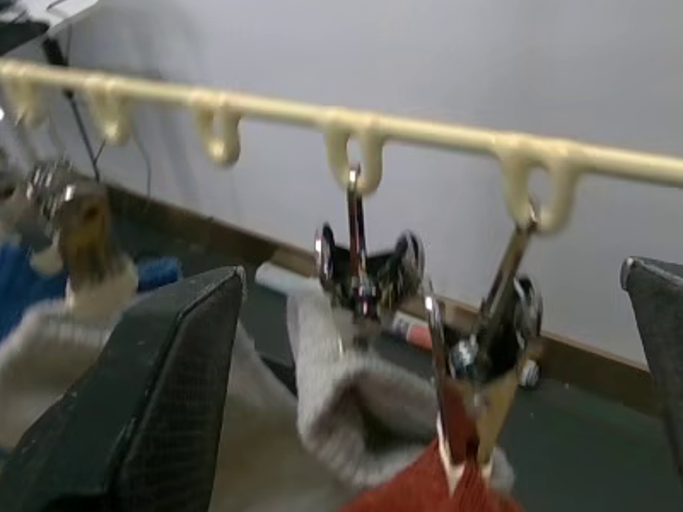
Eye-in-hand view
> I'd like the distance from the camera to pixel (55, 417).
About 2.8 in.
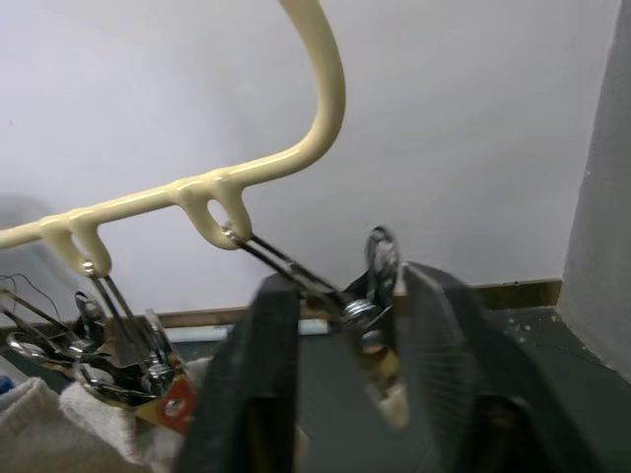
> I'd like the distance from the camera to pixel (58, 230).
About 6.1 in.
